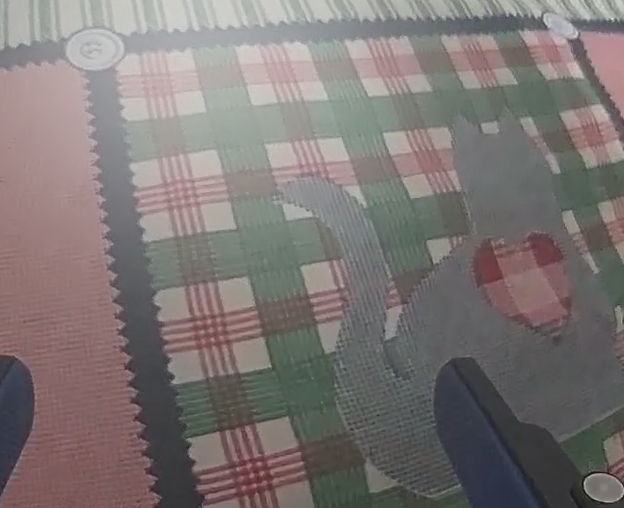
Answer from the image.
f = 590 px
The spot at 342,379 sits 19.0 centimetres from the camera.
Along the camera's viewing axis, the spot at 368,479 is 17.6 centimetres out.
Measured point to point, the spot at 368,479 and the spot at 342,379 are 3.4 centimetres apart.
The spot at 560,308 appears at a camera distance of 22.4 centimetres.
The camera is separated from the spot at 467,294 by 21.6 centimetres.
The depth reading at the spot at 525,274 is 22.7 centimetres.
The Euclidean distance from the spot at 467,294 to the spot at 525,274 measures 3.0 centimetres.
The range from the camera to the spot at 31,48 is 20.6 centimetres.
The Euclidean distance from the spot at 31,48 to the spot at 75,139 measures 4.8 centimetres.
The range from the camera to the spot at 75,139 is 19.8 centimetres.
